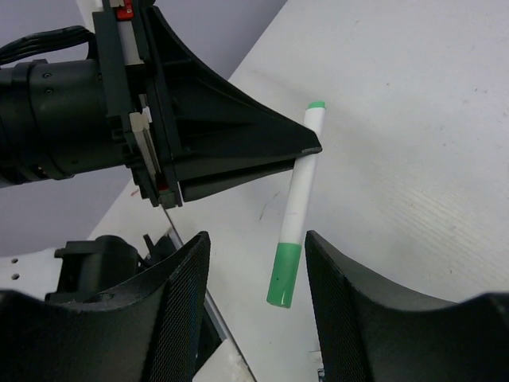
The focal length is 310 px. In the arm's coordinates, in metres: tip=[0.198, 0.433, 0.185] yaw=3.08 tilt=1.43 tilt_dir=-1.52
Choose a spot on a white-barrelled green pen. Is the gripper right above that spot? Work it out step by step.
White-barrelled green pen: pixel (281, 286)
Going straight down, the gripper lands at: (381, 294)
Error right in the picture ≈ 0.004 m
Error up in the picture ≈ -0.023 m, ignoring height (the point only appears above the landing spot because of the viewpoint)
Picture right, in the arm's axes = (cos(yaw), sin(yaw)) = (cos(3.08), sin(3.08)) = (-0.998, 0.062)
Picture up, in the arm's axes = (-sin(yaw), cos(yaw)) = (-0.062, -0.998)
Move = error right × picture right + error up × picture up = 0.004 × (-0.998, 0.062) + (-0.023) × (-0.062, -0.998) = (-0.003, 0.023) m
Goal = tip + move = (0.198, 0.433) + (-0.003, 0.023) = (0.195, 0.456) m
Length of the move = √((-0.003)² + 0.023²) = 0.023 m
Lined up (within 0.02 m)? 0.023 ≥ 0.02, so no
